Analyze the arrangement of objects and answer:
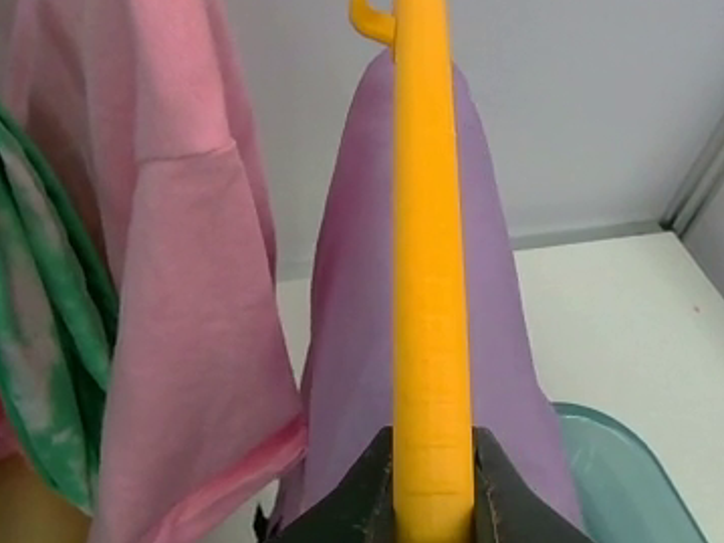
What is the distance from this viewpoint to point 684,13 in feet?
2.459

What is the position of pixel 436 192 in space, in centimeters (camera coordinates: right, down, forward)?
(1.2, -1.2, 12.5)

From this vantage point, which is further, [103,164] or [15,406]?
[15,406]

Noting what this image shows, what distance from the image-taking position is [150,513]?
0.968 feet

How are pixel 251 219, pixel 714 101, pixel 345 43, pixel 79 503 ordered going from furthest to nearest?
pixel 714 101
pixel 345 43
pixel 79 503
pixel 251 219

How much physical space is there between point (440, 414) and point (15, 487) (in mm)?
573

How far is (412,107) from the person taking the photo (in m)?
0.138

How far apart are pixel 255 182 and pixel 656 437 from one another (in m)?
0.576

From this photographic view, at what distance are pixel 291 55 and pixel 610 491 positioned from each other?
43.5 centimetres

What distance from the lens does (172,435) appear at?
0.271 m

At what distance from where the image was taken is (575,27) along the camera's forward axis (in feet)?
2.361

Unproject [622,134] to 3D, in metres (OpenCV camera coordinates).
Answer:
(0.282, -0.148, 0.847)

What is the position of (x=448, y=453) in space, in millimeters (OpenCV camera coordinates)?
(11, 24, 101)

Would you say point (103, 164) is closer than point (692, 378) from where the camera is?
Yes

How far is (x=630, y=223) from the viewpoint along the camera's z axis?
96.7 centimetres

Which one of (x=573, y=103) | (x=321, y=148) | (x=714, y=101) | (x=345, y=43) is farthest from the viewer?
(x=714, y=101)

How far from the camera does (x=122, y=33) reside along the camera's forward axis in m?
0.208

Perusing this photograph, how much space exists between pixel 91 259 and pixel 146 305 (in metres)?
0.102

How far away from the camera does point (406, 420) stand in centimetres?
10.5

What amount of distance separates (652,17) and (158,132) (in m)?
0.658

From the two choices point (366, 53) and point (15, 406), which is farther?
point (366, 53)

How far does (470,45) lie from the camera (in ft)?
2.287

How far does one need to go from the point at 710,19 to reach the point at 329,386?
2.347 ft
